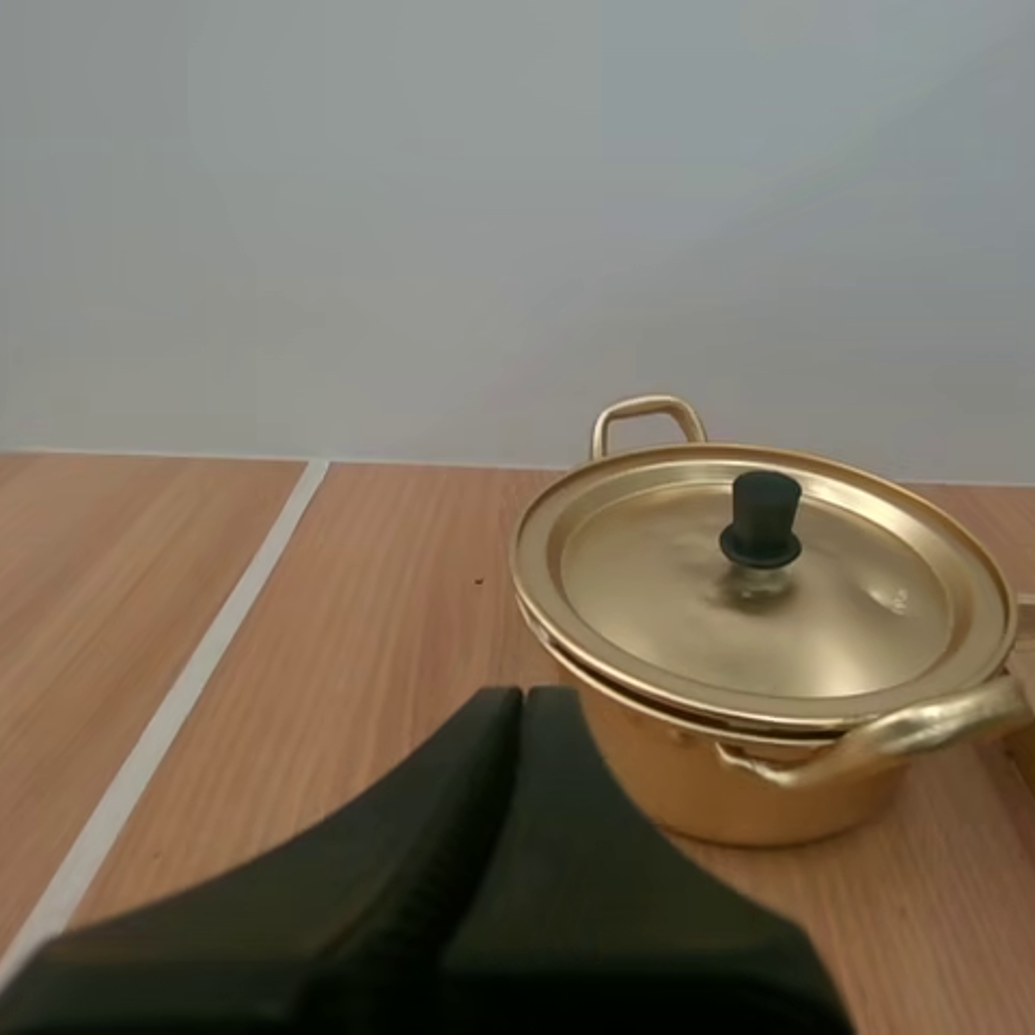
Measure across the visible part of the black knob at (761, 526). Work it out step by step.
Actual span ≈ 3.3 cm
Endpoints: (761, 471), (761, 568)
Apparent span = 568 − 471 = 97 px
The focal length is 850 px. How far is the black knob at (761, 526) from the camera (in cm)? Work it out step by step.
Distance = focal length × actual span ÷ apparent span = 850 × 3.3 ÷ 97 = 28.9 cm
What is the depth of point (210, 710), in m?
0.317
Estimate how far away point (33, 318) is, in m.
0.449
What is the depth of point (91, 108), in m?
0.395
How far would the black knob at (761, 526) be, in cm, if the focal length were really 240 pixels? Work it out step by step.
Distance = focal length × actual span ÷ apparent span = 240 × 3.3 ÷ 97 = 8.2 cm
